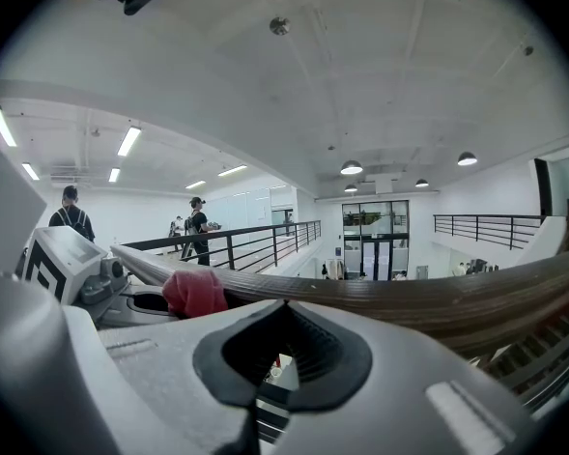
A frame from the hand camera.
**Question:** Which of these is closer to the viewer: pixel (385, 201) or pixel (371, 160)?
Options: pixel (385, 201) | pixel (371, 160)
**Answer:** pixel (371, 160)

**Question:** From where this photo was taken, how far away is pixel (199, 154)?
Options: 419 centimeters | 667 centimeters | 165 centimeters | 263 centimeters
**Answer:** 419 centimeters

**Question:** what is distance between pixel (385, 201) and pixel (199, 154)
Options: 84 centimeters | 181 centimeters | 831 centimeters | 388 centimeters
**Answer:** 831 centimeters

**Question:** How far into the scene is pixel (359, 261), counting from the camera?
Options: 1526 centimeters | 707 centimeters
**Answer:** 707 centimeters

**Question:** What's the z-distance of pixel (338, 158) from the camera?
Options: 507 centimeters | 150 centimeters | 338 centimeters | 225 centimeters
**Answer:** 507 centimeters

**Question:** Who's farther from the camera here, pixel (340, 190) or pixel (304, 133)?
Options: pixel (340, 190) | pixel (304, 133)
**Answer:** pixel (340, 190)

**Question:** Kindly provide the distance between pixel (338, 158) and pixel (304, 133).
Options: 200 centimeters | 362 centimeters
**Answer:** 200 centimeters

